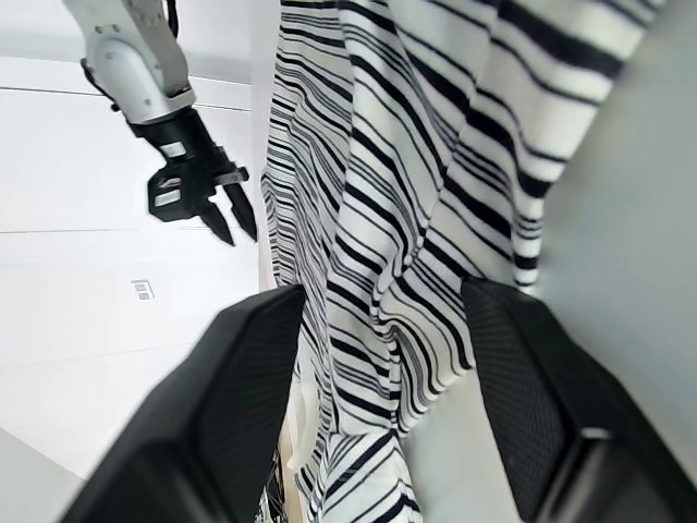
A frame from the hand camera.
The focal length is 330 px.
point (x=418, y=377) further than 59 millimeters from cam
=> Yes.
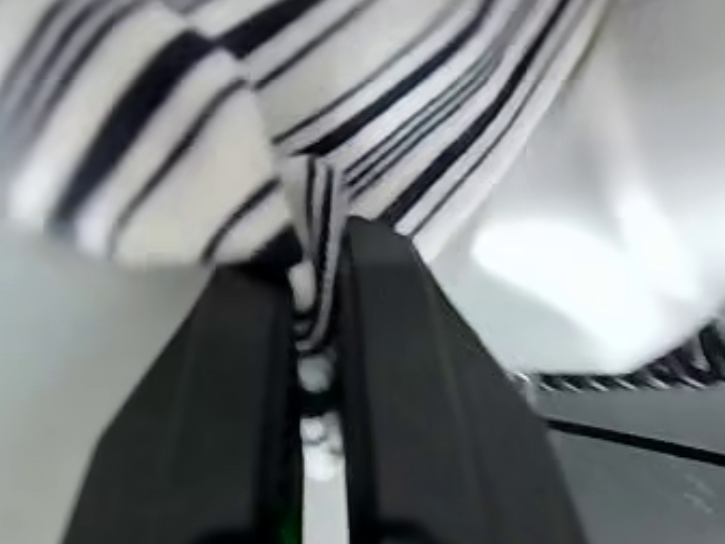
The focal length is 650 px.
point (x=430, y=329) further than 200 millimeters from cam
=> No.
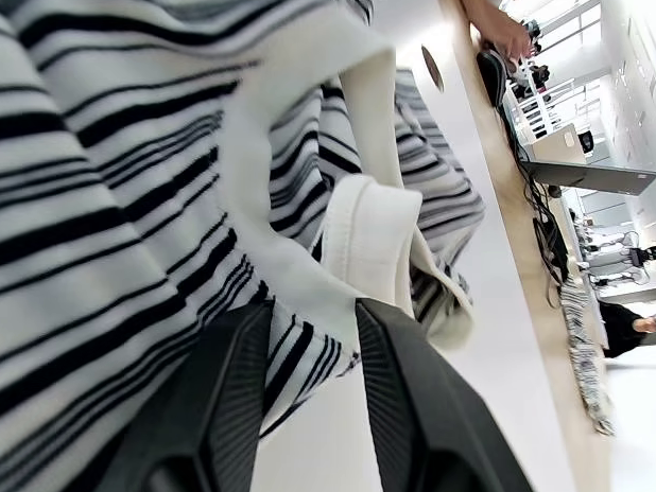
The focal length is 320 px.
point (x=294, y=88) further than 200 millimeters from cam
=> No.
